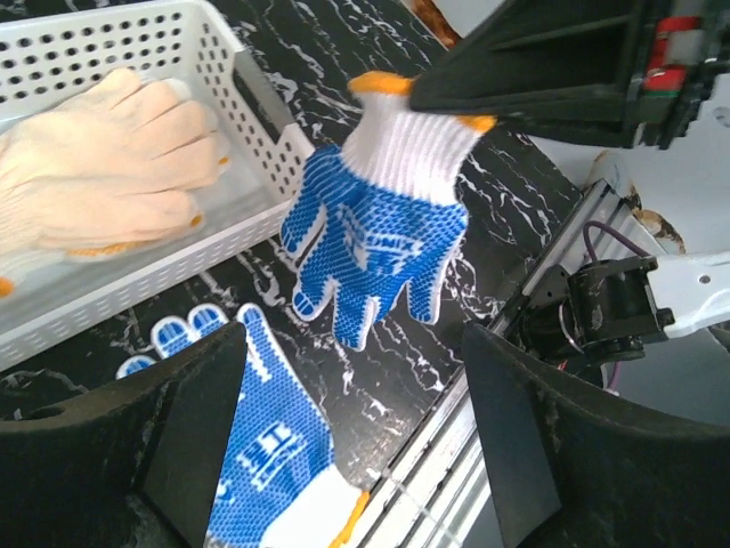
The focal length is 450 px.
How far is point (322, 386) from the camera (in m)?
0.394
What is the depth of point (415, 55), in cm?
59.4
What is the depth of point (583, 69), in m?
0.149
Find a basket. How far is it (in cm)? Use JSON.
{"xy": [54, 57], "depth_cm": 35.1}
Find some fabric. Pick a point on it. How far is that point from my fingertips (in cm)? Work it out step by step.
Where the fingertips would meet: at (354, 334), depth ~ 14.9 cm
Fabric: at (381, 214), depth ~ 21.3 cm
Ahead = object depth - fingertip depth = 21.3 - 14.9 = 6.4 cm
Right of the fingertips ~ 1.3 cm
Down from the fingertips ~ -4.9 cm
Total distance = sqrt(ahead**2 + right**2 + down**2) = sqrt(6.4**2 + 1.3**2 + (-4.9)**2) = 8.2 cm
